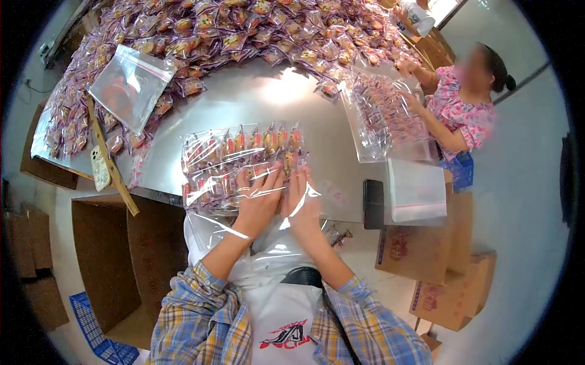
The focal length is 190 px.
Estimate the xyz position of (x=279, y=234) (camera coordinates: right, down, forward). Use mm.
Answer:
(-30, 172, 582)

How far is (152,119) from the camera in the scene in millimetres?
463

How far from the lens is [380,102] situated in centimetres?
60.5

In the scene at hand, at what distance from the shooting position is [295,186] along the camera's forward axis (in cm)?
41.7

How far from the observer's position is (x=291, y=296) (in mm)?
373

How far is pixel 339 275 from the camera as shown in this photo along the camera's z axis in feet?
1.224

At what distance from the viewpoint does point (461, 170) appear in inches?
55.17

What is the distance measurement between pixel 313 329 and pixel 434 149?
93.1cm

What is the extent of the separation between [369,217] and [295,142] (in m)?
0.326

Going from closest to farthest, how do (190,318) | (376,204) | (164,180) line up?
(190,318) < (164,180) < (376,204)

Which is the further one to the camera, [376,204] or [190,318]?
[376,204]

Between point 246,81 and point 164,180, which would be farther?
point 246,81

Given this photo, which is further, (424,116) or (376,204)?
(424,116)

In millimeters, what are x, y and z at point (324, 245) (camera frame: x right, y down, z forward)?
(80, 147, 401)

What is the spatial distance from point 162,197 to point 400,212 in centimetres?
127.0

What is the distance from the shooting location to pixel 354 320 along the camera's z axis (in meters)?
0.235

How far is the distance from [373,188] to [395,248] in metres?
0.794

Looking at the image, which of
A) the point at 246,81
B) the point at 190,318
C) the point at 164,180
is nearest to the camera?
the point at 190,318

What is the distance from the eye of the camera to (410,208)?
0.584 meters

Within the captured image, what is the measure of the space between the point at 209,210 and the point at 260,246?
0.830 feet

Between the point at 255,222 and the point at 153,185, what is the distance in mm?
342

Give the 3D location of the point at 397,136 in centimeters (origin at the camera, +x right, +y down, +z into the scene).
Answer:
(39.4, -16.0, 58.6)

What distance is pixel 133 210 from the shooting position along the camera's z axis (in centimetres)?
39.8
